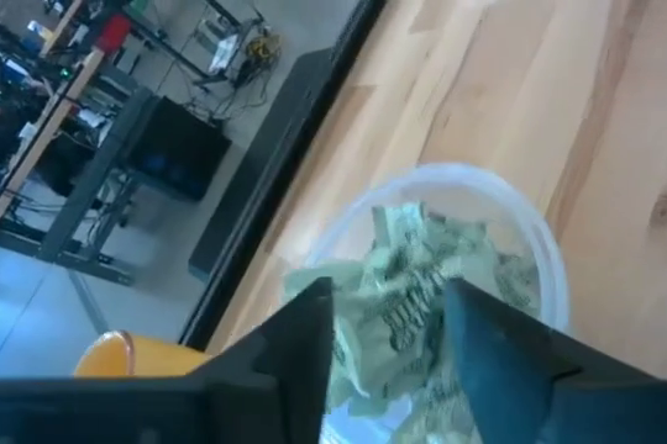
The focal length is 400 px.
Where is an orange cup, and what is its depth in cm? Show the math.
Location: (101, 361)
Edge pixels: (85, 353), (201, 353)
Apparent size = 201 − 85 = 116 px
Real size ≈ 6.6 cm
Distance = focal length × real size ÷ apparent size = 400 × 6.6 ÷ 116 = 22.8 cm
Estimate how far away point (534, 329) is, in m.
0.07
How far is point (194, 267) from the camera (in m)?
2.23
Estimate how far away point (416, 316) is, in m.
0.12
